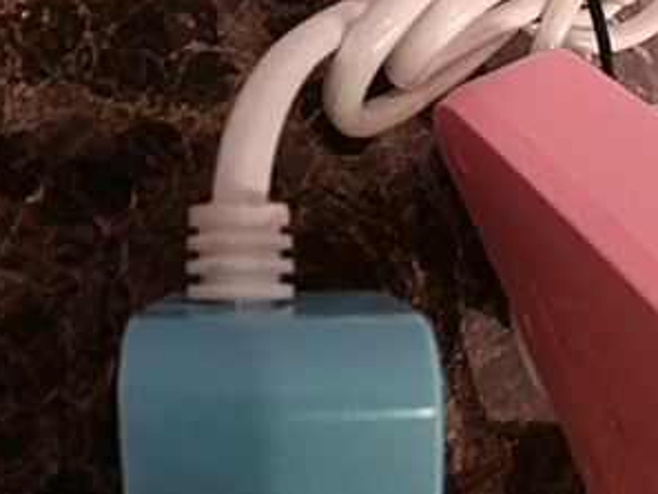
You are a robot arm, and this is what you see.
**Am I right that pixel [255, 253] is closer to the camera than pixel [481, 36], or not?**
Yep

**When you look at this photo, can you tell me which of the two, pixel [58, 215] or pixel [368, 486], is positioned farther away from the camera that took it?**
Pixel [58, 215]

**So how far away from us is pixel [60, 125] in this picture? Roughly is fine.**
Approx. 11 cm

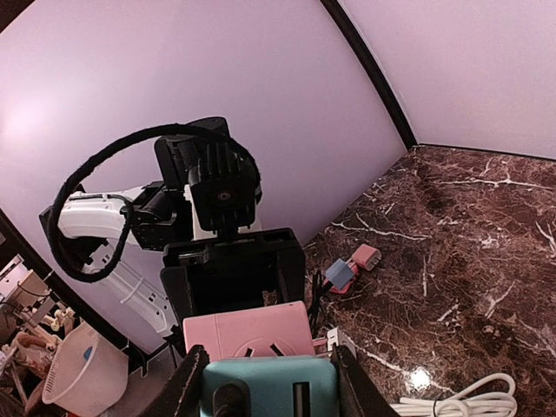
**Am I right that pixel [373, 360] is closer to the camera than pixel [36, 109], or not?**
Yep

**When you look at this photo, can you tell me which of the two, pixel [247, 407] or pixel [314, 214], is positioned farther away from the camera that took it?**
Pixel [314, 214]

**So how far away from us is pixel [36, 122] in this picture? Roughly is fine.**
Approx. 52 cm

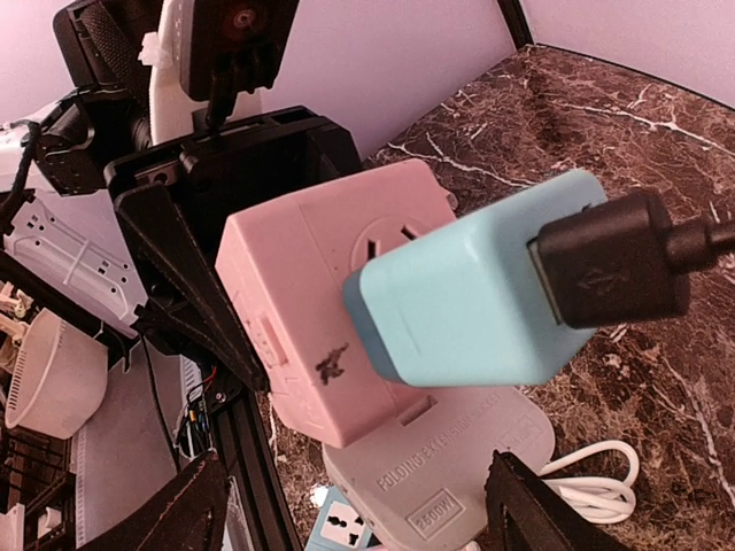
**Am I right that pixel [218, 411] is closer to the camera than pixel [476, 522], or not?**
Nope

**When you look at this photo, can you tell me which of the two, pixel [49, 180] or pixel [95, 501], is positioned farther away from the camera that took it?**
Pixel [95, 501]

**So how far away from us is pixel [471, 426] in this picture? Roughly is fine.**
Approx. 11 cm

